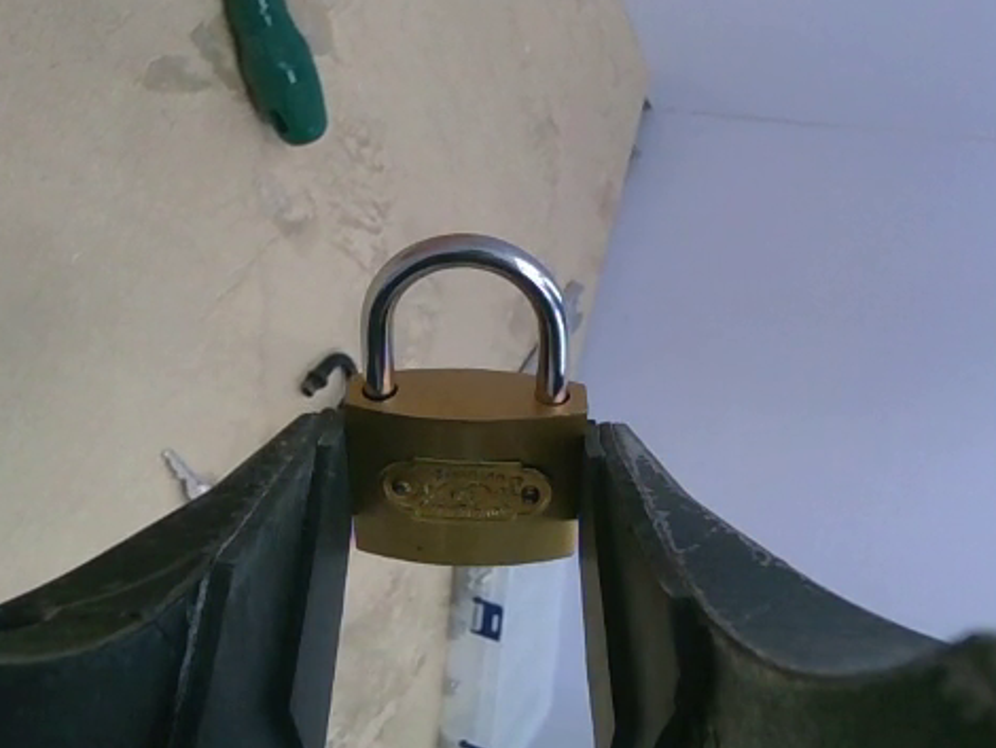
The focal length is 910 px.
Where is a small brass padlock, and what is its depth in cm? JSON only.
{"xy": [460, 433], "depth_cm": 13.2}
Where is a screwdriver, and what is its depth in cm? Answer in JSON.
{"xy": [280, 79], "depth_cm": 35.9}
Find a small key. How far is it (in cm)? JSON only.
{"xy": [174, 460], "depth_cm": 36.6}
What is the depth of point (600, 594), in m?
0.102
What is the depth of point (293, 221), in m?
0.416
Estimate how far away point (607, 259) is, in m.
0.933
